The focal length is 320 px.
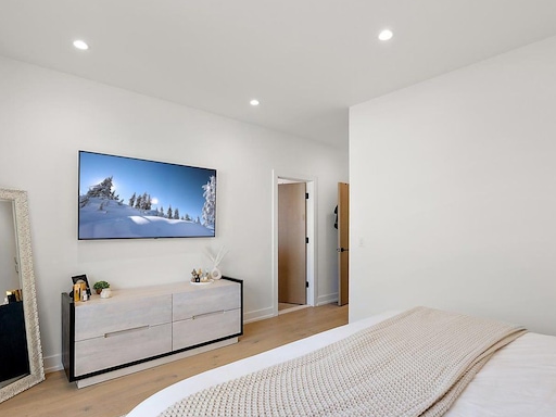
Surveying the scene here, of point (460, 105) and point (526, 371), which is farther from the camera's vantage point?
point (460, 105)

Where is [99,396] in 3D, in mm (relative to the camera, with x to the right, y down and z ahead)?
(-1317, 1389, 2297)

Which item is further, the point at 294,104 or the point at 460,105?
the point at 294,104

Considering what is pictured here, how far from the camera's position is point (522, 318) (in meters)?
2.31

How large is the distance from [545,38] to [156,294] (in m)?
3.65

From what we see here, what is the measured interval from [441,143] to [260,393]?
2.60 metres

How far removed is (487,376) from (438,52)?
228 cm

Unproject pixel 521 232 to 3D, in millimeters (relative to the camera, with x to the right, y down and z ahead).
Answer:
(1796, 182, 2349)

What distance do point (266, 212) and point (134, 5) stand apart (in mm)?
2787

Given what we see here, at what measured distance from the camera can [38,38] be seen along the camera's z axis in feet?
7.60

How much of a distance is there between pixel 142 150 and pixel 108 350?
6.24 ft

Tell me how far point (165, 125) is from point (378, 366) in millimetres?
3138

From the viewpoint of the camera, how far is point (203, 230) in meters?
3.67

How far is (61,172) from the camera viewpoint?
2811 mm

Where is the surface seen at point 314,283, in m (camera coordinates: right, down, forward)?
(0.57, 1.19, 4.95)

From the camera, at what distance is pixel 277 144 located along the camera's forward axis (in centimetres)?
451

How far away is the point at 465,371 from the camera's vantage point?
1.23 meters

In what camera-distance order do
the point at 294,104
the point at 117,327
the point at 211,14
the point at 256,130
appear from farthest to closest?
the point at 256,130, the point at 294,104, the point at 117,327, the point at 211,14

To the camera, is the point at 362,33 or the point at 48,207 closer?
the point at 362,33

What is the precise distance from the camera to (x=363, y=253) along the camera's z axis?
3.32 meters

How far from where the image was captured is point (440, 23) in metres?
2.15

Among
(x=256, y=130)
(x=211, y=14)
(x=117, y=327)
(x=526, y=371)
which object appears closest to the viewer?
(x=526, y=371)

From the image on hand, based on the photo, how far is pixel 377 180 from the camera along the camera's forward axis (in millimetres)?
3255
